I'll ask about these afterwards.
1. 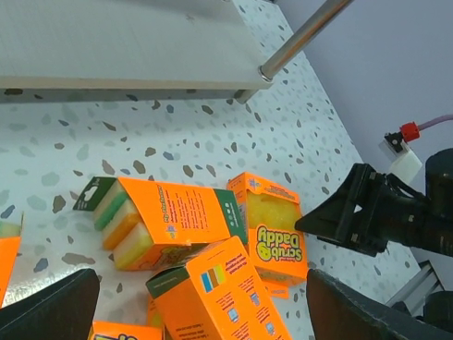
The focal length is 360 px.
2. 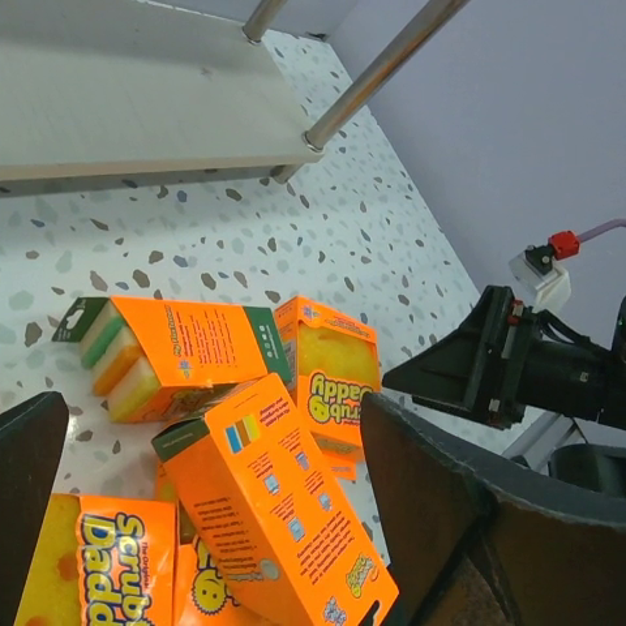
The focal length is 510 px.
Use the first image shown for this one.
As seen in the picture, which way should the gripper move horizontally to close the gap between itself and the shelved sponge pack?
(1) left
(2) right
1
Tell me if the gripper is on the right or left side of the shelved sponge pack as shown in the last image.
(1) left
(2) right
2
